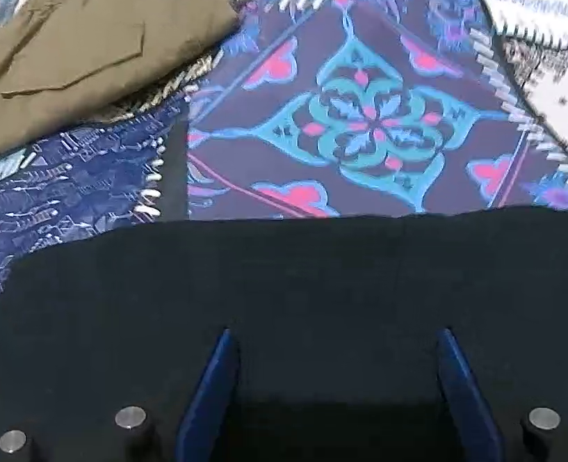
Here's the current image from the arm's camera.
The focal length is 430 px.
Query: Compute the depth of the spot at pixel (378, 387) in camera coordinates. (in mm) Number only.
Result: 107
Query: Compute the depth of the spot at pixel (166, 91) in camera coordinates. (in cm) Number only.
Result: 26.9
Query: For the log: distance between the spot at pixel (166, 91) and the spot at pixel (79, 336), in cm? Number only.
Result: 18.4
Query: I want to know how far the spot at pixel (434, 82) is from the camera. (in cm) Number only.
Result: 22.0
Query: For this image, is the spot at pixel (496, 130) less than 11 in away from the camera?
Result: Yes
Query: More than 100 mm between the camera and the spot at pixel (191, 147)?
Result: Yes
